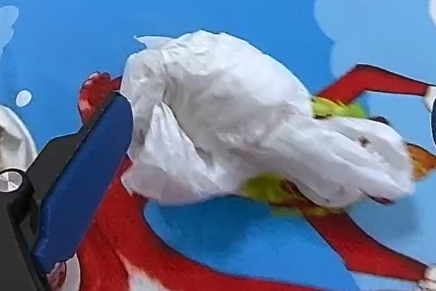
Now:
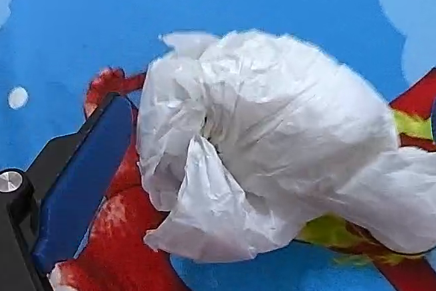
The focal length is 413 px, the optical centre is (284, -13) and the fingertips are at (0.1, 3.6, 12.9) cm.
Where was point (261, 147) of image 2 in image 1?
[204, 109]
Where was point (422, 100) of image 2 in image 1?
[346, 90]
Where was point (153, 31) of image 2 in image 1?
[129, 35]
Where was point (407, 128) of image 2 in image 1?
[332, 110]
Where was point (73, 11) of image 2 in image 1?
[66, 29]
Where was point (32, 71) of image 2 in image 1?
[32, 78]
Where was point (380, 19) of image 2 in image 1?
[313, 27]
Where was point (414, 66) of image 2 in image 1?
[340, 64]
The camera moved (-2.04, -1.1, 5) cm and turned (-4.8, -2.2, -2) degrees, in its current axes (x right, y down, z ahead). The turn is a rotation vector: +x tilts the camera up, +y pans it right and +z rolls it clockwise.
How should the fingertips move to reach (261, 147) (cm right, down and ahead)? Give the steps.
Match in image 1: (204, 109)
Lens distortion: large, but it has little effect on this depth
With the camera's turn undone = (204, 109) rotated by (4.8, 2.2, 2) degrees = (218, 69)
Disparity in y = 69 - 147 = -78 px
Pixels from centre = 69 - (-13) = 82 px
Depth = (focal length * move down - pixels from centre * move ahead) / disparity = (413 * (-1.1) - 82 * 5) / (-78) = (-454.3 - 410) / (-78) = -864.3 / (-78) = 11.1 cm
Right of the camera ≈ -0.7 cm
Down from the camera ≈ 4.6 cm
Offset = (right, down, depth) - fingertips = (-0.7, 4.6, 11.1) - (0.1, 3.6, 12.9) = (-0.8, 1.0, -1.8) cm
Between the fingers? yes
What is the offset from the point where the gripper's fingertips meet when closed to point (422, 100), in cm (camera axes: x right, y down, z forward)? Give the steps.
Match in image 1: (346, 90)
Lens distortion: too large to triangulate
Estimated depth ≈ 16.8 cm
Right of the camera ≈ 6.0 cm
Down from the camera ≈ 4.9 cm
Offset = (right, down, depth) - fingertips = (6.0, 4.9, 16.8) - (0.1, 3.6, 12.9) = (5.9, 1.3, 3.9) cm
Between the fingers? no
